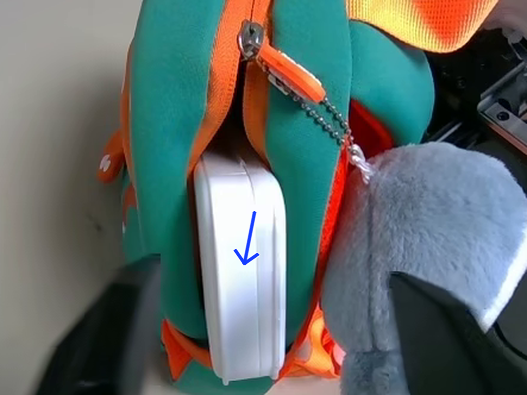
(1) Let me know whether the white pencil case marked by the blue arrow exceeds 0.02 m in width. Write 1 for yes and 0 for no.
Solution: 1
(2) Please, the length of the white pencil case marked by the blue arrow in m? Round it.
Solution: 0.10
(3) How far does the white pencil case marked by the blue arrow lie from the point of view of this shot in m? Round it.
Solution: 0.17
